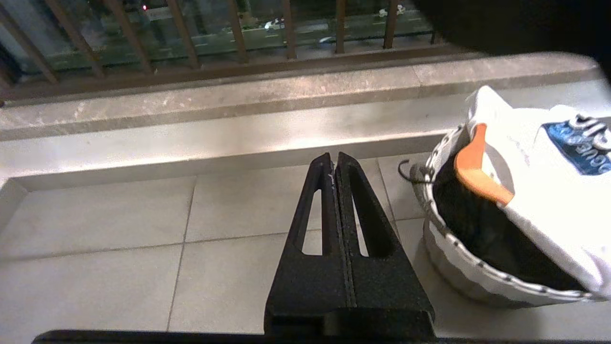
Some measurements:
depth to the spot at pixel (99, 290): 82 cm
the spot at pixel (72, 56) distance from lens: 83 cm
camera depth of the spot at pixel (131, 29): 76 cm
the spot at pixel (176, 112) observed depth: 82 cm
spatial distance the spot at pixel (131, 29) to the spot at pixel (176, 112): 22 cm
estimated depth of the spot at pixel (435, 244): 64 cm
proximity winner the spot at pixel (446, 192) vs the spot at pixel (269, 222): The spot at pixel (446, 192)
